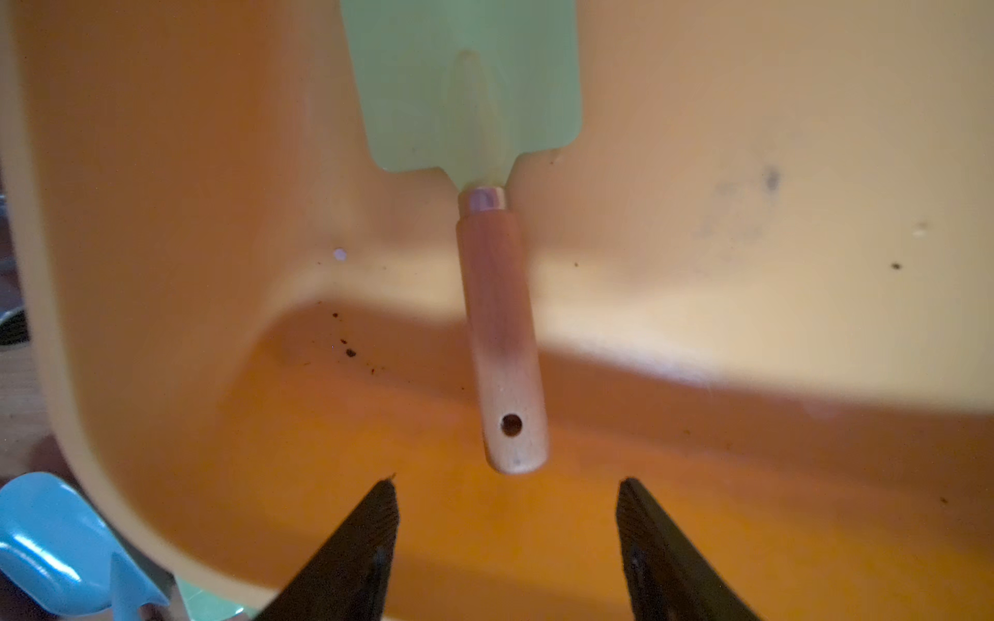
**Question:** Where's the pale green shovel relative to the claw, left or right?
**Answer:** Left.

**Question:** How far must I push the gripper forward so the fingertips line up with the pale green shovel, in mm? Roughly is fine.
**Answer:** Approximately 73mm.

**Question:** As seen by the hand camera, should the hand move up or down to line up on the pale green shovel?
**Answer:** Up.

